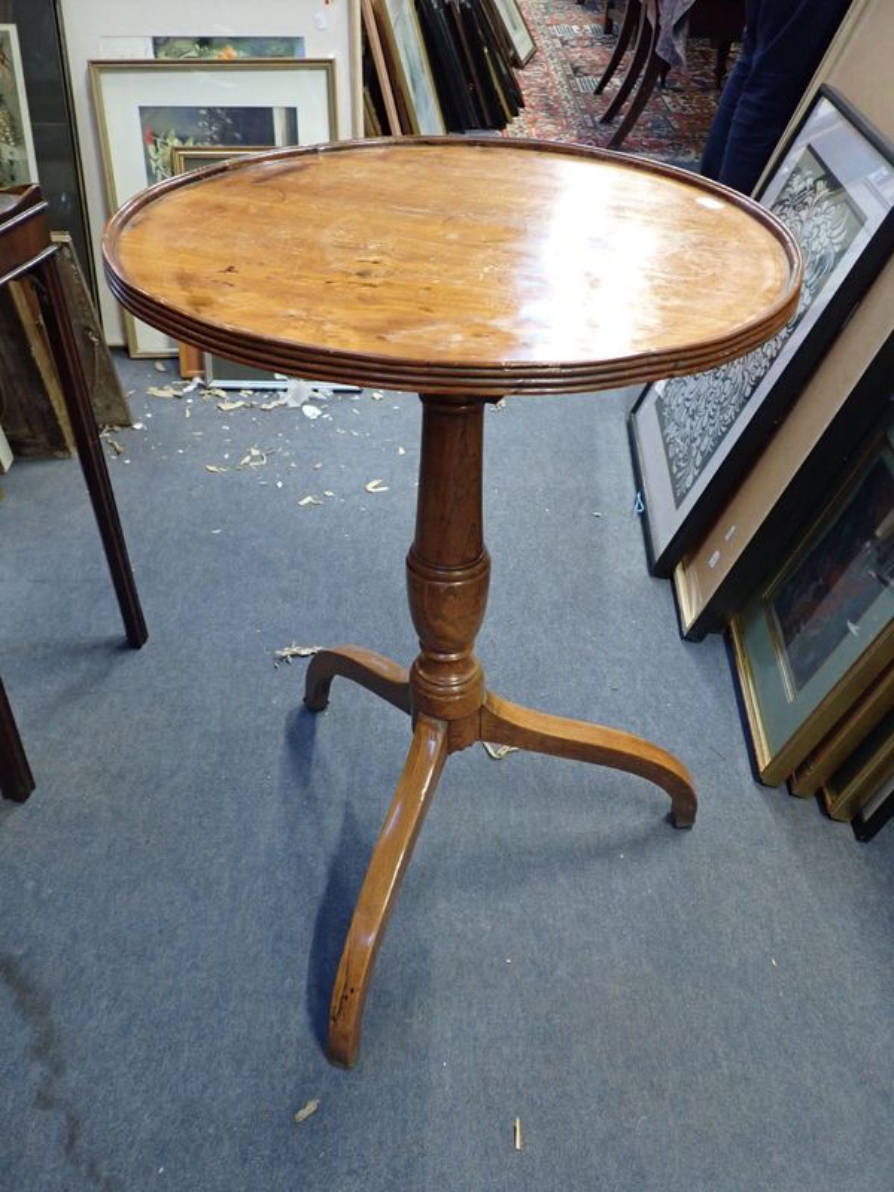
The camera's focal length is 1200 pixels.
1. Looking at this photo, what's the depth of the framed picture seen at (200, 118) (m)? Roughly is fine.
1.97
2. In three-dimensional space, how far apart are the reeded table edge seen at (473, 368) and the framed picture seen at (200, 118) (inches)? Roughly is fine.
54
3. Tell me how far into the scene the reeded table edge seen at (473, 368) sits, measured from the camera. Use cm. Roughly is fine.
84
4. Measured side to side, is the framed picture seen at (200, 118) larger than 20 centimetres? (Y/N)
Y
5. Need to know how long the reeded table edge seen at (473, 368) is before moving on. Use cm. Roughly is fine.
49
